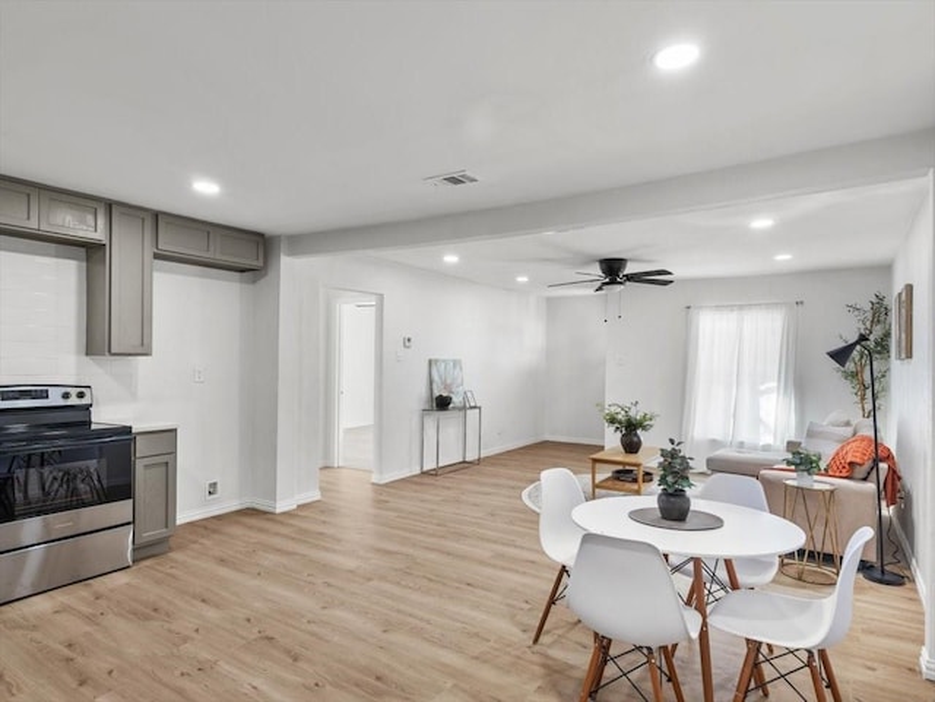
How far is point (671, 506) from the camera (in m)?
2.652
